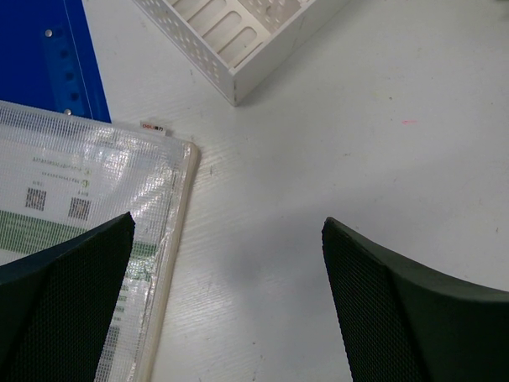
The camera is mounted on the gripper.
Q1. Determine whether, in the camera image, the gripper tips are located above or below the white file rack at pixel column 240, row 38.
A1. Below

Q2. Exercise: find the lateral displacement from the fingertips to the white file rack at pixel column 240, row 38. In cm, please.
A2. Right by 0.4 cm

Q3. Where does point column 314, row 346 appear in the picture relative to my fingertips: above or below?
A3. Below

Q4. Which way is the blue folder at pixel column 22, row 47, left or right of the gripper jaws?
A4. Left

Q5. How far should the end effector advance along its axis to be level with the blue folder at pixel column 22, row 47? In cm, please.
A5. About 23.8 cm

